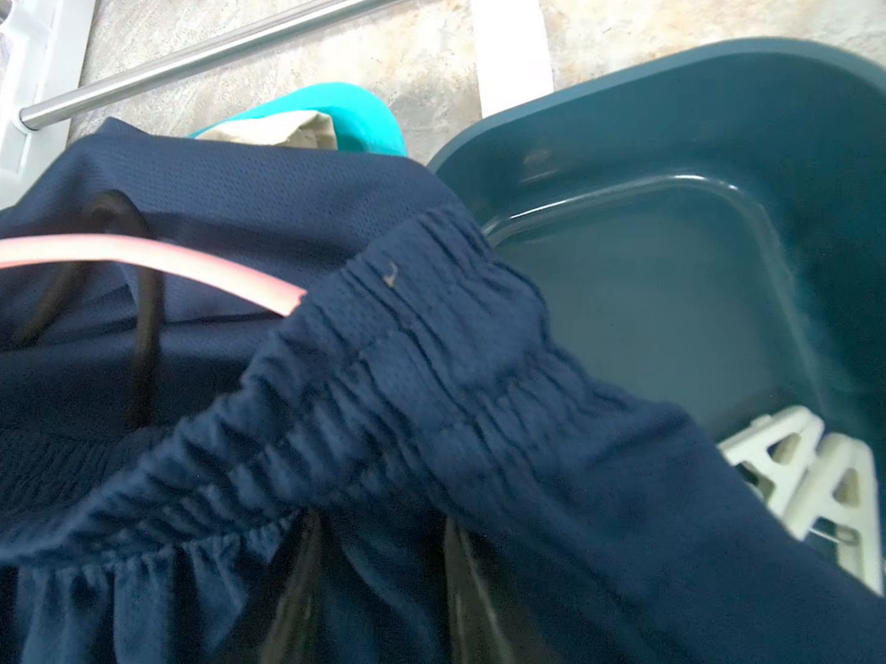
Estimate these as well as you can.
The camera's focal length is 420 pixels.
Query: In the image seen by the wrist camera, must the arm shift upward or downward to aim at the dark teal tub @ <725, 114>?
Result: up
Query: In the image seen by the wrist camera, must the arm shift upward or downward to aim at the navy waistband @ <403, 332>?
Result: up
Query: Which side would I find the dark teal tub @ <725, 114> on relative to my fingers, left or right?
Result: right
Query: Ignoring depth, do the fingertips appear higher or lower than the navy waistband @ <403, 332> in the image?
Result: lower
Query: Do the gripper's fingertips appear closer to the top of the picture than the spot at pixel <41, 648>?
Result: yes
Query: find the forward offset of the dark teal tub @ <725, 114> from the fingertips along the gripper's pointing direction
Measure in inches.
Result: 4.6in
